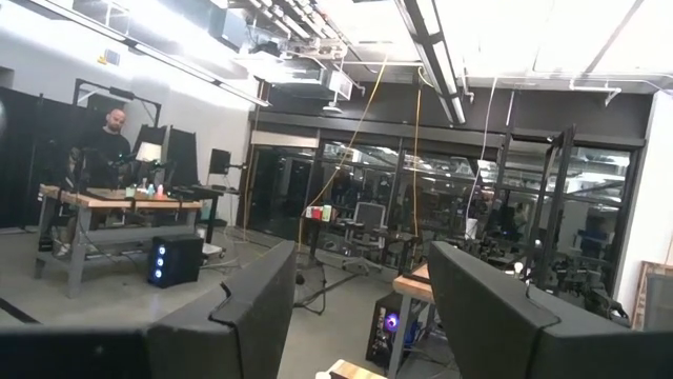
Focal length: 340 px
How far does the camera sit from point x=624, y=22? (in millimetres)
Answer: 2896 millimetres
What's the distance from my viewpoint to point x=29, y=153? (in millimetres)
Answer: 3583 millimetres
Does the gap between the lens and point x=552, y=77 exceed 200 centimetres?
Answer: yes
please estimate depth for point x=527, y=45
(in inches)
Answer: 138.7 inches
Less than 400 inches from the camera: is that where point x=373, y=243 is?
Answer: yes
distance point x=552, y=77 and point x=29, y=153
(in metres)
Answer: 5.916 metres
